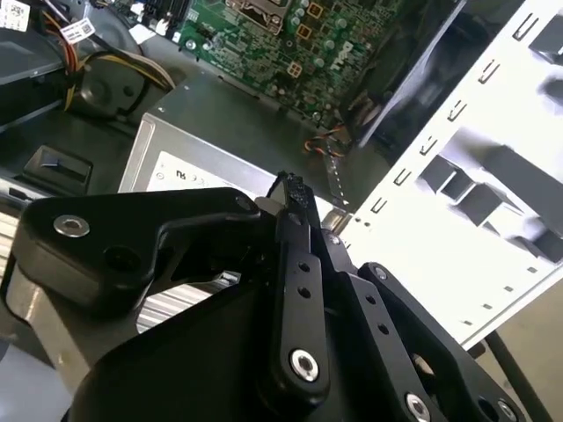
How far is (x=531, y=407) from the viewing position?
1.249 m

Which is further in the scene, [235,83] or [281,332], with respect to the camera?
[235,83]

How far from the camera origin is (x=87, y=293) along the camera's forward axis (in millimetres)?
64

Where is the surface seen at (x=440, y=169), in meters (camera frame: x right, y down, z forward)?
(0.166, -0.043, 0.360)

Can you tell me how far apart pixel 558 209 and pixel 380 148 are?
0.589 ft

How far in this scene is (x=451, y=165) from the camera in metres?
0.349

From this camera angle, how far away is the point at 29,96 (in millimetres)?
254

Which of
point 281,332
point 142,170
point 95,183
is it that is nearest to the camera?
point 281,332

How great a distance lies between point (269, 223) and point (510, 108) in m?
0.343

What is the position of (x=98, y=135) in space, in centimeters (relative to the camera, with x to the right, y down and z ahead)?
(-17.7, -7.2, 33.4)

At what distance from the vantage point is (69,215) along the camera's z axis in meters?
0.073

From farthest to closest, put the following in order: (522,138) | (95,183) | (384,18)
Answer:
1. (522,138)
2. (384,18)
3. (95,183)

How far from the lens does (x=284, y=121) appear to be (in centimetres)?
32.5

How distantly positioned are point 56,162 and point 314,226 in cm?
18.2

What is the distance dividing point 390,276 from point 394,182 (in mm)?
101

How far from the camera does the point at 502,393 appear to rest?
82 mm

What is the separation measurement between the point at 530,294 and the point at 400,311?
509 millimetres

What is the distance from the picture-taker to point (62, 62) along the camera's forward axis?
27.8 cm

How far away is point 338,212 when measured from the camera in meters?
0.229

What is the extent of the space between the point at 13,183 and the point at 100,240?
0.635ft

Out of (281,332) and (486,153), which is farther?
(486,153)

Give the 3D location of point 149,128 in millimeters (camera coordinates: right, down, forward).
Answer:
(-76, -48, 203)

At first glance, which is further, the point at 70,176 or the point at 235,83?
the point at 235,83
